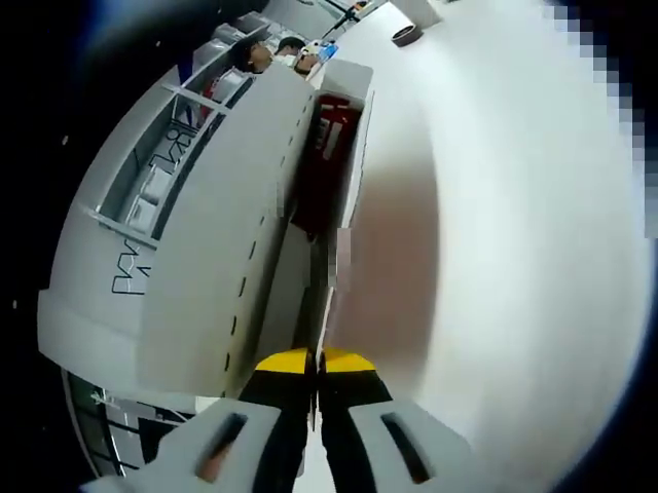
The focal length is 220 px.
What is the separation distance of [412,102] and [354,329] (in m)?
0.288

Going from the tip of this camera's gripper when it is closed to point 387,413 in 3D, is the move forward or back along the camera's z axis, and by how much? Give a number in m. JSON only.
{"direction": "back", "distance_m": 0.074}

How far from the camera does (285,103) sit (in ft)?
0.438

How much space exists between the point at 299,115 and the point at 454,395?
0.232 m

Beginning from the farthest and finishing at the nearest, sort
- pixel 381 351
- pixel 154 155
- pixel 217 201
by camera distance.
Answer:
pixel 154 155
pixel 381 351
pixel 217 201

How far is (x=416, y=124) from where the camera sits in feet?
0.679

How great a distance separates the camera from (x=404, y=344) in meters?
0.144

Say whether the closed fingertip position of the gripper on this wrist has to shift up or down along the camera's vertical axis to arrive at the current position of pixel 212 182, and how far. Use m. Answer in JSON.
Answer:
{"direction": "up", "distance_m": 0.087}

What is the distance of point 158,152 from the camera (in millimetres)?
1842

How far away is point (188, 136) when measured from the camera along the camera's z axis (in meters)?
2.091

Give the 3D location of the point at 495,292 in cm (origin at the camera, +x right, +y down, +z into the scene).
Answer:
(11.1, 2.7, 10.4)

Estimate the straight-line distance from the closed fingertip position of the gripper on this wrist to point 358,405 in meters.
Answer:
0.068

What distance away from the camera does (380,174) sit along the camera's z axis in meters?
0.231

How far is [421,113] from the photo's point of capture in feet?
0.675

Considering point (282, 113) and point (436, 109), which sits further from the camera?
point (436, 109)

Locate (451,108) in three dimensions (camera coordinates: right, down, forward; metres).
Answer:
(0.143, -0.156, 0.169)

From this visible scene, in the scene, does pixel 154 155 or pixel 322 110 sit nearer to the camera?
pixel 322 110

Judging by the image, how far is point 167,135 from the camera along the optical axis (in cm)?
189.4

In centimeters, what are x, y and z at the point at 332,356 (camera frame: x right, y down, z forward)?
(0.5, 5.0, 9.2)

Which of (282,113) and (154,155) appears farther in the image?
(154,155)

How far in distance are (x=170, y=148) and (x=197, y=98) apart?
0.750 metres

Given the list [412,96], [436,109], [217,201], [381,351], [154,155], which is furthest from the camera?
[154,155]

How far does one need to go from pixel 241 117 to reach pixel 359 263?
0.540ft

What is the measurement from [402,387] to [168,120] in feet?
9.783

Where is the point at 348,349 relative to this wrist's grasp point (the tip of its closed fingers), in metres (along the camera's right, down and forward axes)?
(0.027, 0.041, 0.059)

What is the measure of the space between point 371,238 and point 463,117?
6.52 inches

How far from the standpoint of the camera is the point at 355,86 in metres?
0.153
